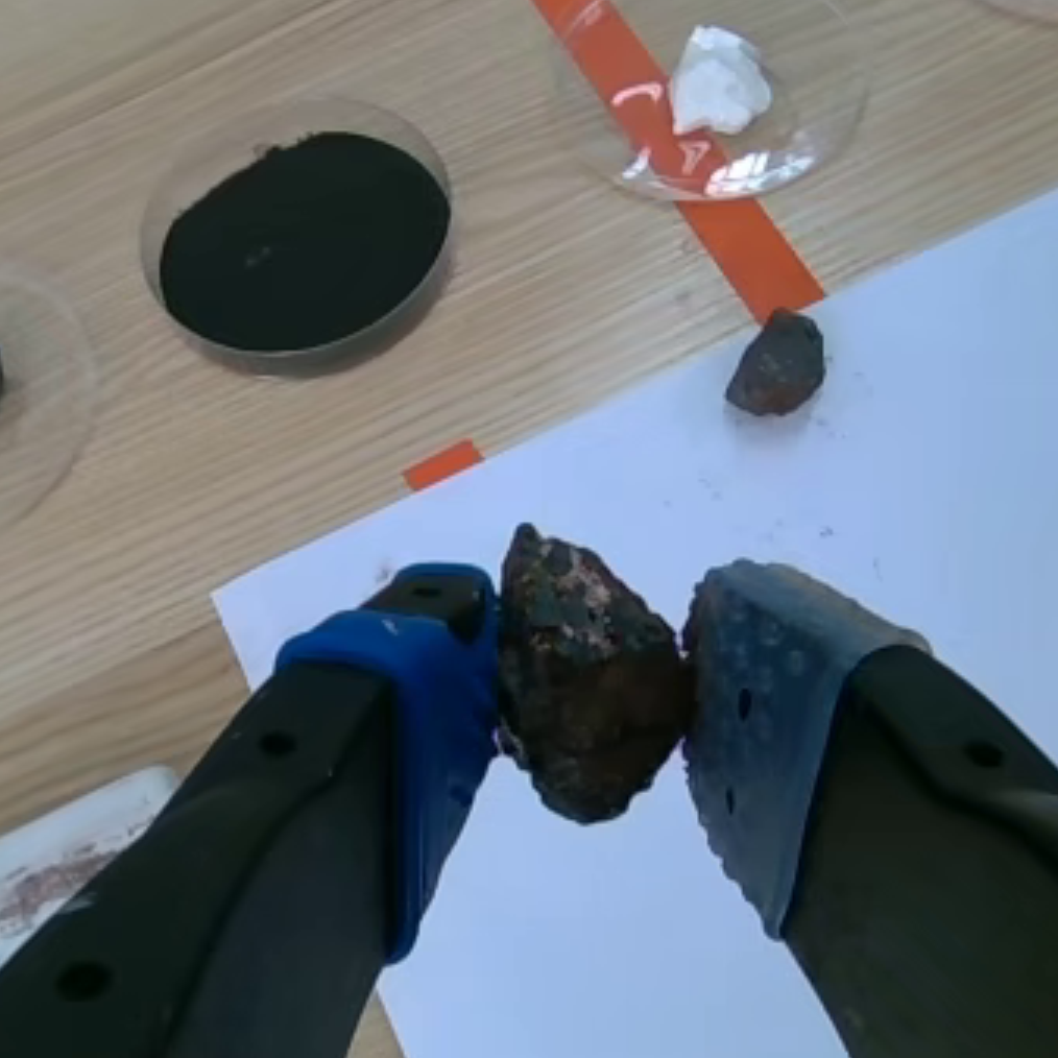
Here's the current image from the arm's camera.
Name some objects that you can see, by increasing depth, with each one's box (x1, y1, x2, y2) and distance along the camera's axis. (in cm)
white chunk: [670, 25, 773, 135]; 33.9 cm
petri dish with black powder: [141, 97, 451, 376]; 35.0 cm

